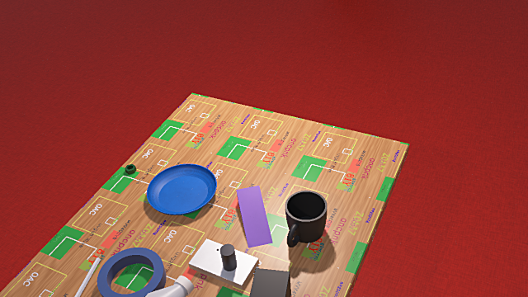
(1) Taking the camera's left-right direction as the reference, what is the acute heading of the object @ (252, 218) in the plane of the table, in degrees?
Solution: 79
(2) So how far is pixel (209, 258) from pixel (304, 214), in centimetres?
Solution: 19
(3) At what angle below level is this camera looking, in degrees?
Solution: 41
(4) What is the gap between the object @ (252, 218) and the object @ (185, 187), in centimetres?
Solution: 4
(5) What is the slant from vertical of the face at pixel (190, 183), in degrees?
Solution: 90
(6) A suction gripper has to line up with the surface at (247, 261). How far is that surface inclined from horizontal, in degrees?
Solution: 0
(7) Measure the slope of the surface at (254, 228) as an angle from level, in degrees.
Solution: 15
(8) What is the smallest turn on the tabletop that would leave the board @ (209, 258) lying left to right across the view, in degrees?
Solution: 27
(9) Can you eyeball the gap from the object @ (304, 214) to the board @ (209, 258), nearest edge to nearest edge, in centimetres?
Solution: 5
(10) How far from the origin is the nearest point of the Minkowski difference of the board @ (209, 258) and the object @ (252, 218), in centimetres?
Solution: 2
